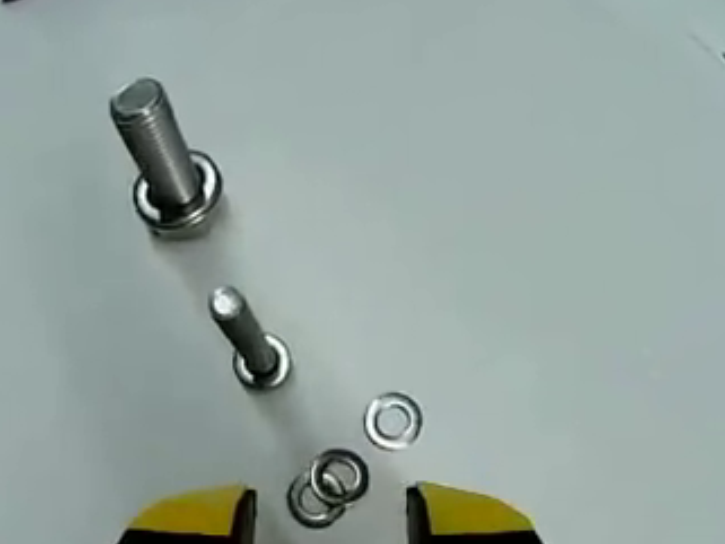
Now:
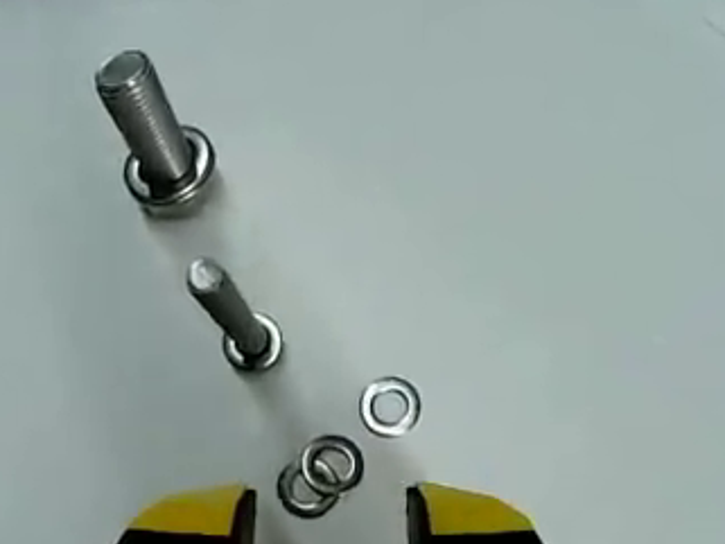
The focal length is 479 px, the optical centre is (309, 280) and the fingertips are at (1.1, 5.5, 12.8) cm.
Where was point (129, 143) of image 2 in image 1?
[140, 166]
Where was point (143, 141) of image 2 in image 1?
[153, 166]
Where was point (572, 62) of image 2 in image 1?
[563, 83]
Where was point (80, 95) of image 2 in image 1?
[83, 113]
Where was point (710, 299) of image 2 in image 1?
[694, 313]
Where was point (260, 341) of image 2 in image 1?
[269, 361]
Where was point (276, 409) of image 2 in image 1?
[284, 426]
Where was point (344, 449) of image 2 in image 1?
[350, 462]
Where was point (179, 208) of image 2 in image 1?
[187, 231]
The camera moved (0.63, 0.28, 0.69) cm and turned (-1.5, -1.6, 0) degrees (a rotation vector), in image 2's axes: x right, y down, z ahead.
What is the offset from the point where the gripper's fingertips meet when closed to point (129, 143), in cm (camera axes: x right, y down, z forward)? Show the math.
In image 1: (140, 166)
Lens distortion: too large to triangulate
Depth by eye ≈ 15.0 cm
Right of the camera ≈ -6.1 cm
Down from the camera ≈ -4.7 cm
Offset = (right, down, depth) - fingertips = (-6.1, -4.7, 15.0) - (1.1, 5.5, 12.8) = (-7.2, -10.2, 2.2) cm
Between the fingers? no
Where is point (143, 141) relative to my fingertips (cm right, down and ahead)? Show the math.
In image 1: (153, 166)
Lens distortion: too large to triangulate
Depth by eye ≈ 14.9 cm
Right of the camera ≈ -5.6 cm
Down from the camera ≈ -4.7 cm
Offset = (right, down, depth) - fingertips = (-5.6, -4.7, 14.9) - (1.1, 5.5, 12.8) = (-6.7, -10.2, 2.1) cm
Between the fingers? no
